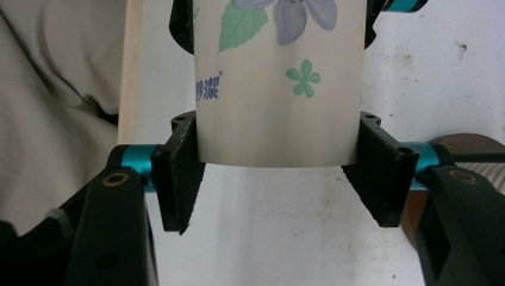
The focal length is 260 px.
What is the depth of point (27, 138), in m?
0.277
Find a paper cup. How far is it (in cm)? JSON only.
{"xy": [279, 47], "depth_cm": 6.0}
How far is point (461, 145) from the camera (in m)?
0.196
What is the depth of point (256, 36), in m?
0.061
